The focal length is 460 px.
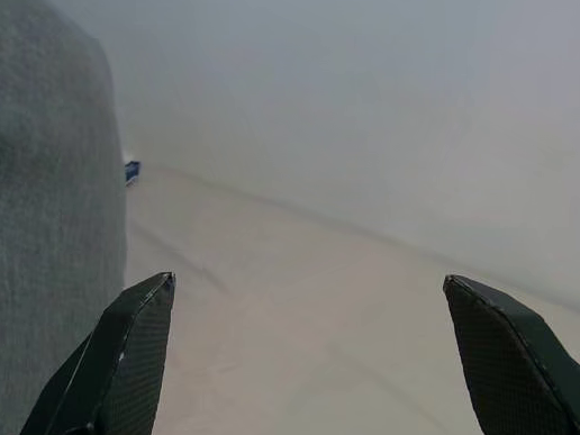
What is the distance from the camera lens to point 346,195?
33.62 inches

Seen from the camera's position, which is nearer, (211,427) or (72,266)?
(72,266)

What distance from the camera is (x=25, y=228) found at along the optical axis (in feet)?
0.524

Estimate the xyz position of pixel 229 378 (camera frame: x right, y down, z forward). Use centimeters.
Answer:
(-7.1, 19.0, 53.5)

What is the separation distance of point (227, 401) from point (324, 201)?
45.5 centimetres

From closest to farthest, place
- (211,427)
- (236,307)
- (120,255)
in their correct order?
1. (120,255)
2. (211,427)
3. (236,307)

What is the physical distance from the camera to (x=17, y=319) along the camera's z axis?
0.151 meters

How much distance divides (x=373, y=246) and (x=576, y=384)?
784 millimetres

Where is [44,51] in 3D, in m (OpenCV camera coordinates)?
(-0.102, -0.069, 0.187)

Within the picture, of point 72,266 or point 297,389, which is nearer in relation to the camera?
point 72,266

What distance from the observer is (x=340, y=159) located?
32.55 inches

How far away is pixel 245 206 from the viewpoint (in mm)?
880

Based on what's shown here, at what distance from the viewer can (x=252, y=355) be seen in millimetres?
571

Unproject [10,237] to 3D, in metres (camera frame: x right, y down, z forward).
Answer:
(-0.097, 0.007, 0.154)

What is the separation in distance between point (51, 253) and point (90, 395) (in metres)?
0.120

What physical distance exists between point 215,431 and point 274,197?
49.8cm

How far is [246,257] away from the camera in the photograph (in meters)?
0.758

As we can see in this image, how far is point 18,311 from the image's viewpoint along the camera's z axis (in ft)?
0.500

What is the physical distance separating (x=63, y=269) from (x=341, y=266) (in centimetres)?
63.5

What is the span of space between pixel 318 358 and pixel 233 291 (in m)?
0.169

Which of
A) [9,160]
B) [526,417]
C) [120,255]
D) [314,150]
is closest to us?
[526,417]

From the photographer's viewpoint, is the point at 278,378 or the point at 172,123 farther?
the point at 172,123

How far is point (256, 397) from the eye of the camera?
0.520 meters
